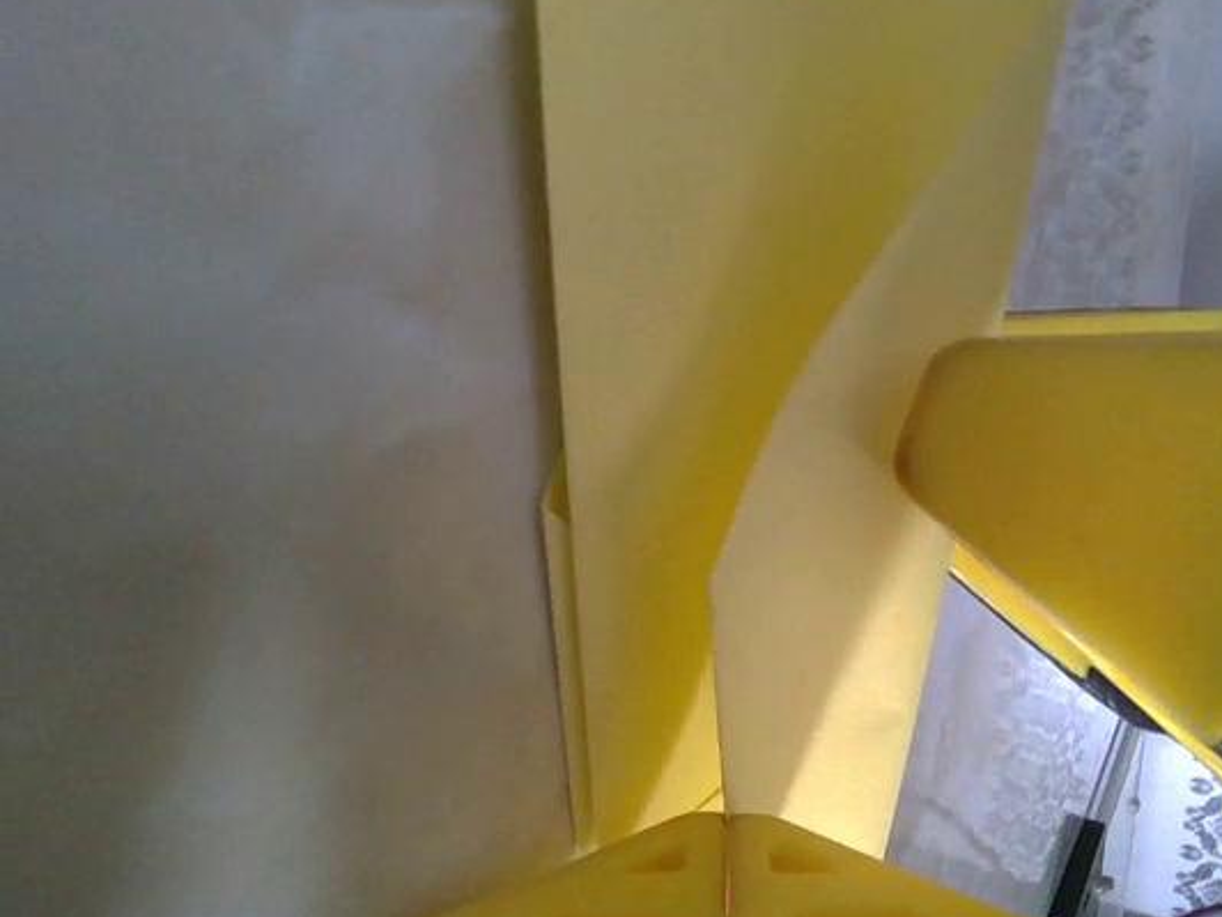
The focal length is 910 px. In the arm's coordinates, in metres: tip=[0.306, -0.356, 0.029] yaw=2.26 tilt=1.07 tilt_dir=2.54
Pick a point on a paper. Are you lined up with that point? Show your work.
Paper: pixel (759, 316)
Spot straight below the gripper: (635, 829)
Error right in the image ≈ 0.014 m
Error up in the image ≈ 0.055 m
Image right, in the arm's axes = (cos(yaw), sin(yaw)) = (cos(2.26), sin(2.26)) = (-0.636, 0.772)
Image up, in the arm's axes = (-sin(yaw), cos(yaw)) = (-0.772, -0.636)
Move = error right × image right + error up × image up = 0.014 × (-0.636, 0.772) + 0.055 × (-0.772, -0.636) = (-0.051, -0.024) m
Goal = tip + move = (0.306, -0.356) + (-0.051, -0.024) = (0.255, -0.380) m
Length of the move = √((-0.051)² + (-0.024)²) = 0.056 m
Lined up (within 0.02 m)? 0.056 ≥ 0.02, so no
